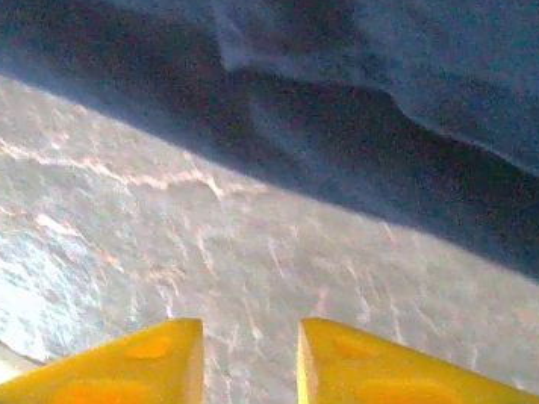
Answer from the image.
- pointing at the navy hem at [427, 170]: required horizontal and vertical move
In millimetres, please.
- right: 40 mm, then up: 4 mm
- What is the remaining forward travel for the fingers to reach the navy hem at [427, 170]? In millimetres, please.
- 49 mm
